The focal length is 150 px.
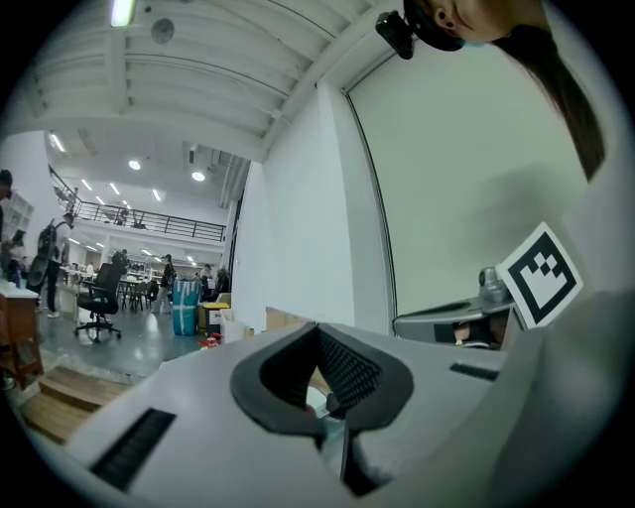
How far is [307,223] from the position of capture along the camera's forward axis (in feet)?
2.12

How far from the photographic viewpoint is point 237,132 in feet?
4.69

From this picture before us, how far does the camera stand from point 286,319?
2.151ft

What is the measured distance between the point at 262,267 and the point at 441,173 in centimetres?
114.9

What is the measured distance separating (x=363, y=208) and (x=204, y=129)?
2.04 metres

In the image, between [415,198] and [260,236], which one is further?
[260,236]

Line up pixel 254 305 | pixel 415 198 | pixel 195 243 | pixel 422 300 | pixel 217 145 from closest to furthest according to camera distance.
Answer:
pixel 422 300 → pixel 415 198 → pixel 254 305 → pixel 217 145 → pixel 195 243

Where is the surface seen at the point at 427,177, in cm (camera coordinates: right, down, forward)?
(41.3, -27.7, 44.8)

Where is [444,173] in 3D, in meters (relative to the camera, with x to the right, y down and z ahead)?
(0.458, -0.279, 0.398)

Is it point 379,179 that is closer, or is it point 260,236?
point 379,179

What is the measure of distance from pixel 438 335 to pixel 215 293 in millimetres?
5323

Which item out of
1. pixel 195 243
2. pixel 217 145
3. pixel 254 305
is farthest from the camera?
pixel 195 243

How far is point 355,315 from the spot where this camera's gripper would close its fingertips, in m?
0.31

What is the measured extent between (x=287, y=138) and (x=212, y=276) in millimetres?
5217

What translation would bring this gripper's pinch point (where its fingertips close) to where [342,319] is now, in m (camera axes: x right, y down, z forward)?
(0.067, 0.143, 0.289)

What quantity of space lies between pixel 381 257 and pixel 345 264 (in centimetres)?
18.5

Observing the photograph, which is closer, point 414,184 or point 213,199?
point 414,184

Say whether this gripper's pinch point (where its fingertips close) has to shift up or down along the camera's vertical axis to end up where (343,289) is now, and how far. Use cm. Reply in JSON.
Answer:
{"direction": "down", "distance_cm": 5.5}

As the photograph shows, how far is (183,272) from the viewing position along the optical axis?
4594 mm

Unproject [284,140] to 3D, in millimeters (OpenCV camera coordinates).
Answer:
(-315, -1093, 1256)

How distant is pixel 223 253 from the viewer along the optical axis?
518.1 centimetres

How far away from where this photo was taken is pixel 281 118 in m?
1.20

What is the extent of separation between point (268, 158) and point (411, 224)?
1794 millimetres

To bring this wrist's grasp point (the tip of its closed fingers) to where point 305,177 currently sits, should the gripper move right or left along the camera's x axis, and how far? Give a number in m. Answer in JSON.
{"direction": "left", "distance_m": 0.068}

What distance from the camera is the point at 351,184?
0.51 m

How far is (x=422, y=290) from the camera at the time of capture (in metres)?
0.42

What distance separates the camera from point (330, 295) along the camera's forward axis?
45.6cm
